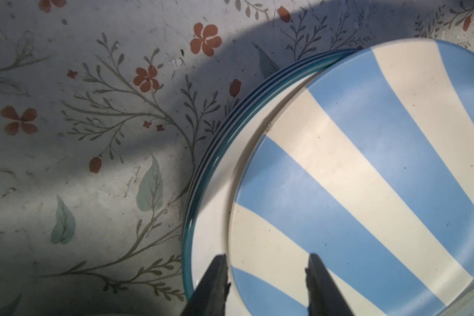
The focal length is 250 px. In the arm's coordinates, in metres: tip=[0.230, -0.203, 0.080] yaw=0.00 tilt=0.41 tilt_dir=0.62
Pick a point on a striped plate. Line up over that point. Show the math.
Striped plate: pixel (380, 178)
Spot straight below the gripper: (236, 213)
Offset right in the image ≈ 0.090 m
Offset up in the image ≈ 0.007 m
Image right, in the arm's axes = (cos(yaw), sin(yaw)) = (cos(0.00), sin(0.00)) = (1.000, 0.000)
Image up, in the arm's axes = (-sin(yaw), cos(yaw)) = (0.000, 1.000)
Move = offset right * image right + offset up * image up = 0.090 * (1.000, 0.000) + 0.007 * (0.000, 1.000) = (0.090, 0.007) m
New position = tip + move = (0.230, -0.203) + (0.090, 0.007) = (0.320, -0.196) m
Distance to move = sqrt(0.090^2 + 0.007^2) = 0.090 m
Lined up already (within 0.02 m)? 0.090 >= 0.02, so no
